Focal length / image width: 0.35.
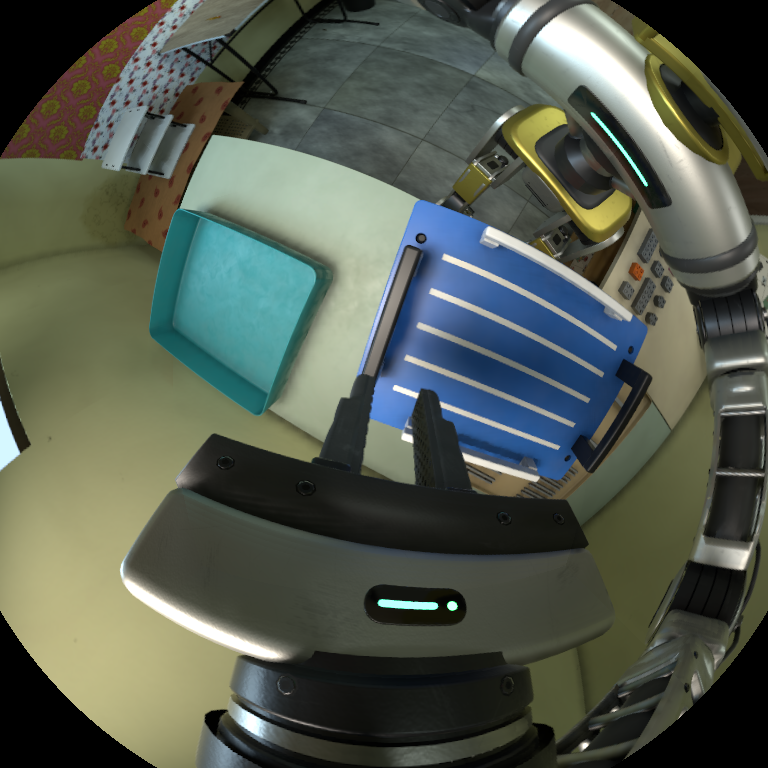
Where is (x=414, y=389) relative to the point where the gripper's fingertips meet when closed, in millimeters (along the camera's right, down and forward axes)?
(21, -3, 86)

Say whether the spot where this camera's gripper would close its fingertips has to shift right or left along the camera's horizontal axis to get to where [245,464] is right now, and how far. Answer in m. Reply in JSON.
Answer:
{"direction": "left", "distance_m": 0.039}

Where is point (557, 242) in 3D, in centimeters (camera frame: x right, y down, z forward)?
(42.1, -34.3, 49.4)

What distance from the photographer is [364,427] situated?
0.341ft

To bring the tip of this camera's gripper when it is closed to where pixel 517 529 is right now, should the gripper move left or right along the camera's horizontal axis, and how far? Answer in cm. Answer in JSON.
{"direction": "right", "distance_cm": 2.9}

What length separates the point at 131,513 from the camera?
0.28 m

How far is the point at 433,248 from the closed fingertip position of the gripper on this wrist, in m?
0.12

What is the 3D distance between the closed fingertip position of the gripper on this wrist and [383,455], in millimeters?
559

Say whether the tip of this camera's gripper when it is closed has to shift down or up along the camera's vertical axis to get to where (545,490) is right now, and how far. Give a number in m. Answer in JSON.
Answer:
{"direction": "down", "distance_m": 0.309}

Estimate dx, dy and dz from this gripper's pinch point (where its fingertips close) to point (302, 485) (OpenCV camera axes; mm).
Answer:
(-24, 15, -96)

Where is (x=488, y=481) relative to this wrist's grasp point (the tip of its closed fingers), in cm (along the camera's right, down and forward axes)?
(27.5, 25.5, 50.2)

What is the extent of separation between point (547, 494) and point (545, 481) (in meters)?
0.06

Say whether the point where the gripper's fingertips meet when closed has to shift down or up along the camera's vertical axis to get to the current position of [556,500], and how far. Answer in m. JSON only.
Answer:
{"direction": "down", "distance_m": 0.030}

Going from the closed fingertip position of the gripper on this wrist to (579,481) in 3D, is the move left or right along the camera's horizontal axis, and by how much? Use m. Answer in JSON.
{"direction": "right", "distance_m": 0.584}

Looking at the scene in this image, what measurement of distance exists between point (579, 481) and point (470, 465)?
14.79 inches

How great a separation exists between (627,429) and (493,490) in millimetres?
444

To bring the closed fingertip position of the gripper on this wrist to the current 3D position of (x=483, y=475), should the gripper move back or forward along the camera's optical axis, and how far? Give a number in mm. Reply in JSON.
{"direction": "forward", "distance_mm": 495}

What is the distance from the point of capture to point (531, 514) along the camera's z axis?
0.06 metres

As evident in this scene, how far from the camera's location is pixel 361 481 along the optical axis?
62 mm

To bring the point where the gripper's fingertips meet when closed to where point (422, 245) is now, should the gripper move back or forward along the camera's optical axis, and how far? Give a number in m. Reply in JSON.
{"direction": "forward", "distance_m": 0.038}
